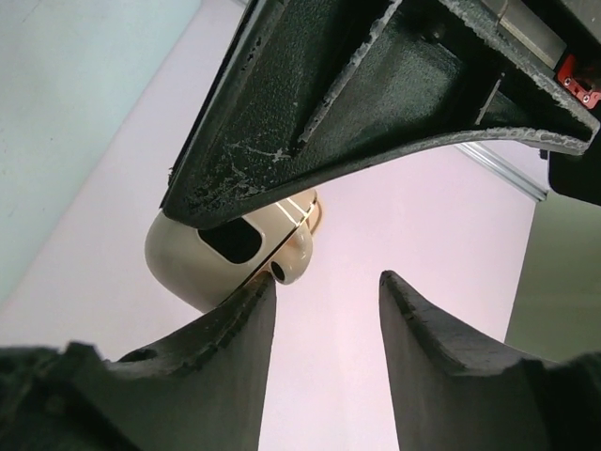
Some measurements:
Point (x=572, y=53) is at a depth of 0.106 meters.
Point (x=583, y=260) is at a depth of 1.377 meters.
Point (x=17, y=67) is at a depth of 0.370 meters.
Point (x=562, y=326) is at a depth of 1.436 meters.
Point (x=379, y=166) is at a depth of 0.887 meters.
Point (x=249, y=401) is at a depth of 0.103 meters.
